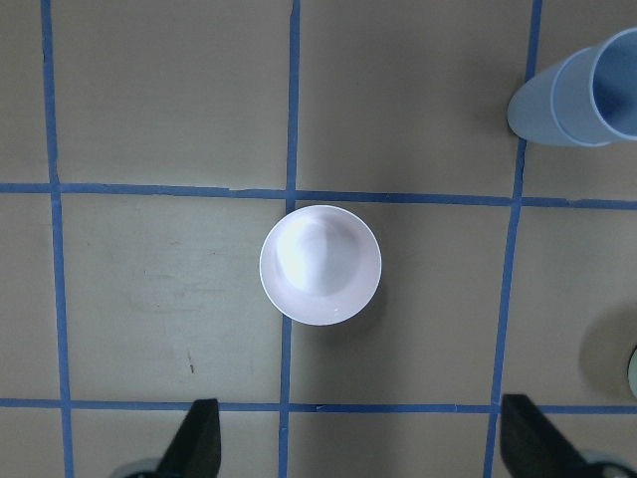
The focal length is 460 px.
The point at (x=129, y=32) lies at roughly 45.0 centimeters from the camera.
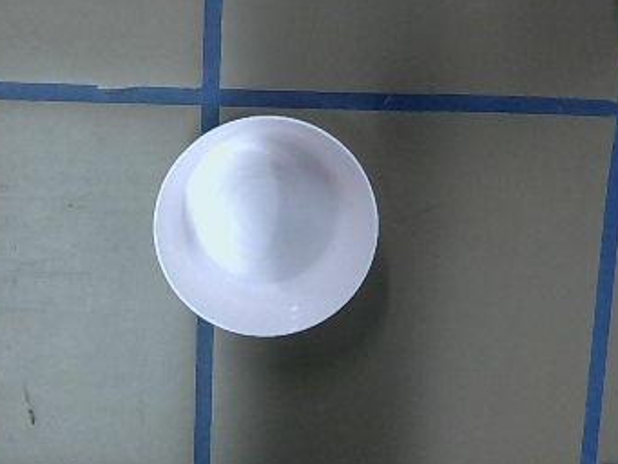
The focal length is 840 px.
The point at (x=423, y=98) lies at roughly 48.2 centimeters from the camera.
